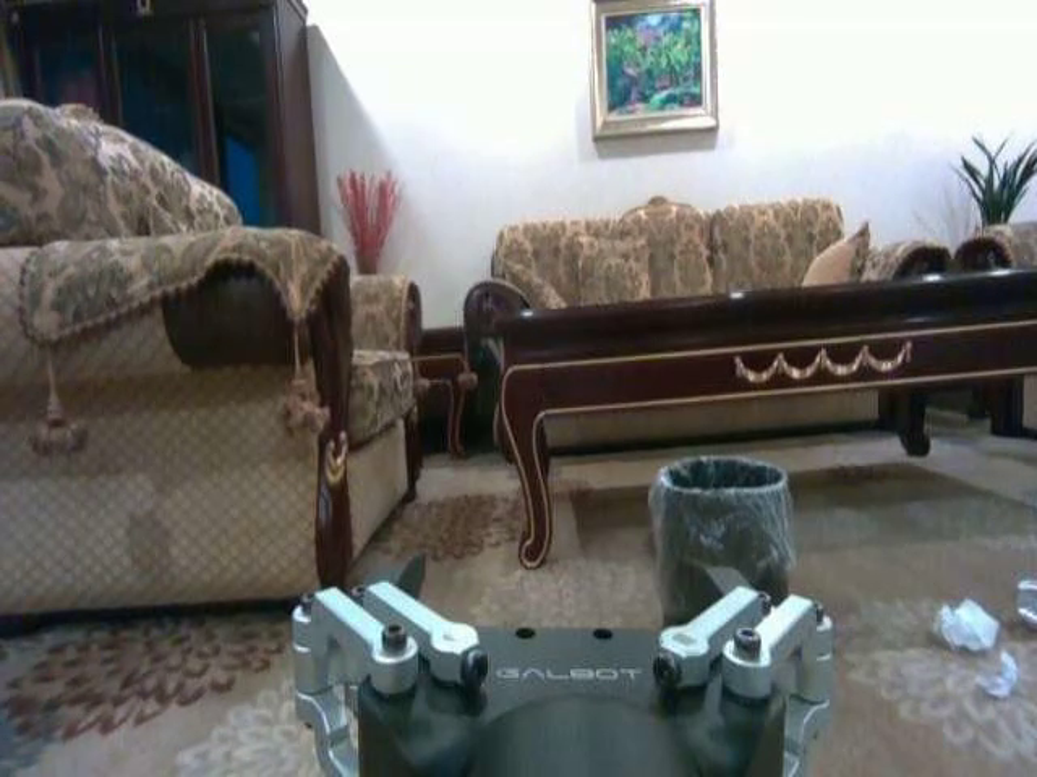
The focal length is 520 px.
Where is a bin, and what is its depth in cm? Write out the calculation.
Position in the image: (723, 517)
Edge pixels: (654, 545), (792, 530)
Size in pixels = sqrt((792 - 654)^2 + (545 - 530)^2) = 139 px
True size ≈ 22.1 cm
Distance = focal length * true size / size in pixels = 520 * 22.1 / 139 = 82.7 cm
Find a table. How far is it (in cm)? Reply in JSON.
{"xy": [780, 348], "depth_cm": 132.6}
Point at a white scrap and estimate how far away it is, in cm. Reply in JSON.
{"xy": [968, 624], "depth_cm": 88.8}
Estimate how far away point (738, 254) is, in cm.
297.8
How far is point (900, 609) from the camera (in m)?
1.04
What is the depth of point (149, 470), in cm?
118.5
